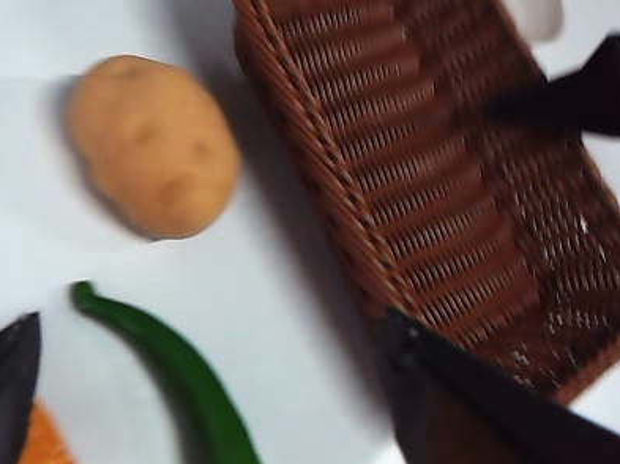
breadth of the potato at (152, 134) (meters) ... 0.087
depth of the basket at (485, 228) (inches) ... 17.9
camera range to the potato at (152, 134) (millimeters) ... 308
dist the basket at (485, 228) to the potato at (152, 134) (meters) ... 0.251
